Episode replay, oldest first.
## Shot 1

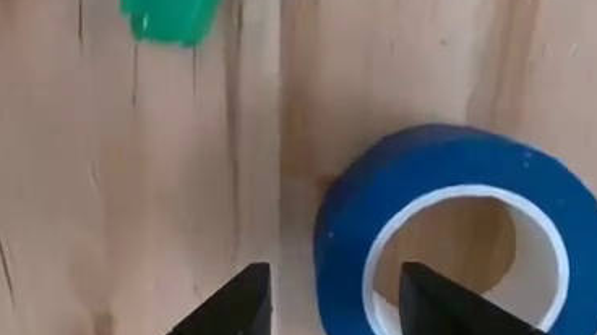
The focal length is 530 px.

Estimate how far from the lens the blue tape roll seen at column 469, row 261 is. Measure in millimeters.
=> 135 millimetres.
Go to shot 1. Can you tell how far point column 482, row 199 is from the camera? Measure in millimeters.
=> 132 millimetres.
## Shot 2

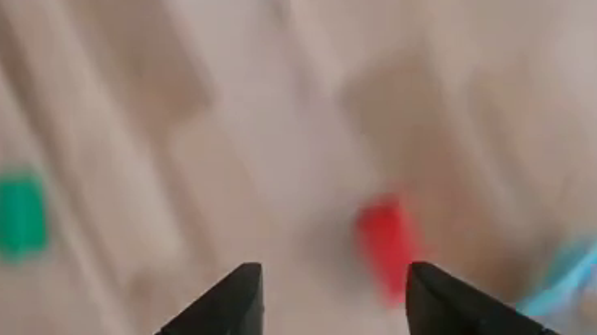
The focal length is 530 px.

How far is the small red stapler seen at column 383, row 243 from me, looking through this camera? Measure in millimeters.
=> 193 millimetres.
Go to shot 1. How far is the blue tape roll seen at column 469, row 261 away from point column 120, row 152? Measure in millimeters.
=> 93 millimetres.
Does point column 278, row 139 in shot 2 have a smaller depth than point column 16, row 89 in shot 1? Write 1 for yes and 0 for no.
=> 0
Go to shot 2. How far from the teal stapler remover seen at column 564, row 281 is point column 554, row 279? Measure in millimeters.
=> 5 millimetres.
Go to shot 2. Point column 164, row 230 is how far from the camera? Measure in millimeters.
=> 230 millimetres.
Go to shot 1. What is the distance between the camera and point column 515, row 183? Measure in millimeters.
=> 105 millimetres.
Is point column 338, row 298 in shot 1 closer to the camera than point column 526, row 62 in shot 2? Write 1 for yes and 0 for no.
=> 1
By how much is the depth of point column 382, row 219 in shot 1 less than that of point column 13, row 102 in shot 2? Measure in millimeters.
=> 138 millimetres.
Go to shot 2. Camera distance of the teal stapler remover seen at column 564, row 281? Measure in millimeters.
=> 187 millimetres.
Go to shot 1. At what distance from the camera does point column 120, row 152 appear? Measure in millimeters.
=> 129 millimetres.
